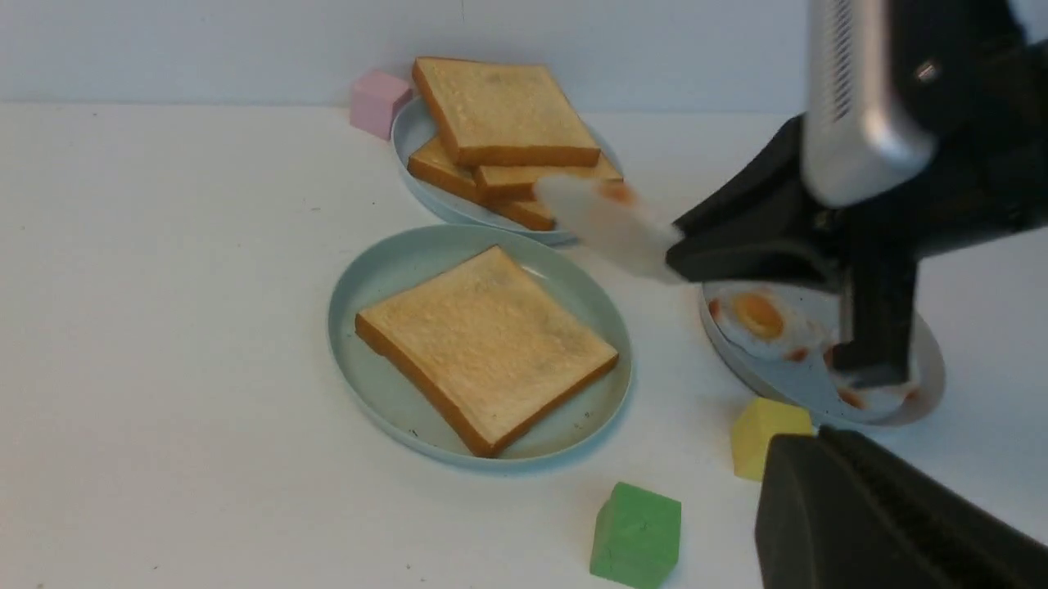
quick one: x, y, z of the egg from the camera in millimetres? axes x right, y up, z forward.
37, 36, 335
